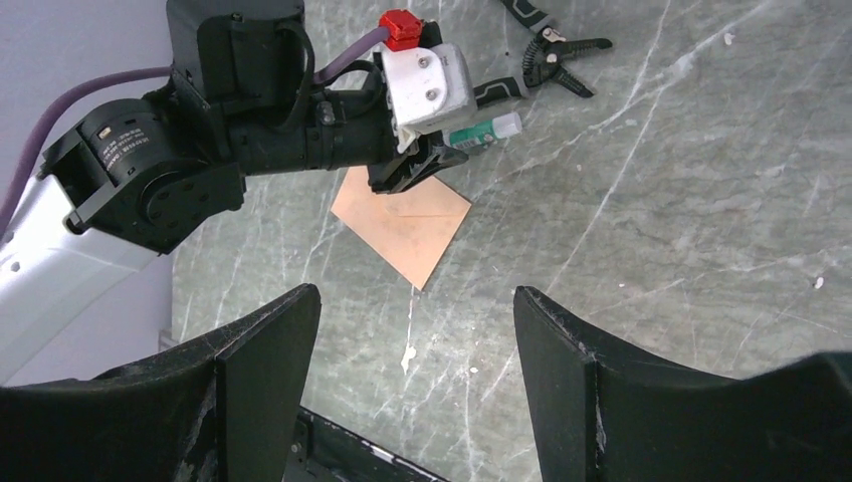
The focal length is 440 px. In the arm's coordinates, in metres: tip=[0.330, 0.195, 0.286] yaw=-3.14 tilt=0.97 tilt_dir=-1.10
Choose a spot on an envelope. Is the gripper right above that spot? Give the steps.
Envelope: pixel (406, 223)
Spot straight below the gripper: (603, 249)
Error right in the picture ≈ -0.207 m
Error up in the picture ≈ 0.022 m
Picture right, in the arm's axes = (cos(yaw), sin(yaw)) = (cos(-3.14), sin(-3.14)) = (-1.000, -0.002)
Picture up, in the arm's axes = (-sin(yaw), cos(yaw)) = (0.002, -1.000)
Move = error right · picture right + error up · picture up = -0.207 · (-1.000, -0.002) + 0.022 · (0.002, -1.000) = (0.207, -0.022) m
New position = tip + move = (0.330, 0.195) + (0.207, -0.022) = (0.537, 0.173) m
Length of the move = √(0.207² + (-0.022)²) = 0.208 m
Lined up (within 0.02 m)? 0.208 ≥ 0.02, so no
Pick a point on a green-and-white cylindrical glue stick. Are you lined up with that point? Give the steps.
Green-and-white cylindrical glue stick: pixel (501, 128)
Spot straight below the gripper: (603, 249)
Error right in the picture ≈ -0.046 m
Error up in the picture ≈ 0.091 m
Picture right, in the arm's axes = (cos(yaw), sin(yaw)) = (cos(-3.14), sin(-3.14)) = (-1.000, -0.002)
Picture up, in the arm's axes = (-sin(yaw), cos(yaw)) = (0.002, -1.000)
Move = error right · picture right + error up · picture up = -0.046 · (-1.000, -0.002) + 0.091 · (0.002, -1.000) = (0.046, -0.091) m
New position = tip + move = (0.330, 0.195) + (0.046, -0.091) = (0.376, 0.104) m
Length of the move = √(0.046² + (-0.091)²) = 0.102 m
Lined up (within 0.02 m)? 0.102 ≥ 0.02, so no
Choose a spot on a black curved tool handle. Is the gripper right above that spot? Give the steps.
Black curved tool handle: pixel (506, 87)
Spot straight below the gripper: (603, 249)
Error right in the picture ≈ -0.085 m
Error up in the picture ≈ 0.149 m
Picture right, in the arm's axes = (cos(yaw), sin(yaw)) = (cos(-3.14), sin(-3.14)) = (-1.000, -0.002)
Picture up, in the arm's axes = (-sin(yaw), cos(yaw)) = (0.002, -1.000)
Move = error right · picture right + error up · picture up = -0.085 · (-1.000, -0.002) + 0.149 · (0.002, -1.000) = (0.085, -0.149) m
New position = tip + move = (0.330, 0.195) + (0.085, -0.149) = (0.415, 0.046) m
Length of the move = √(0.085² + (-0.149)²) = 0.172 m
Lined up (within 0.02 m)? 0.172 ≥ 0.02, so no
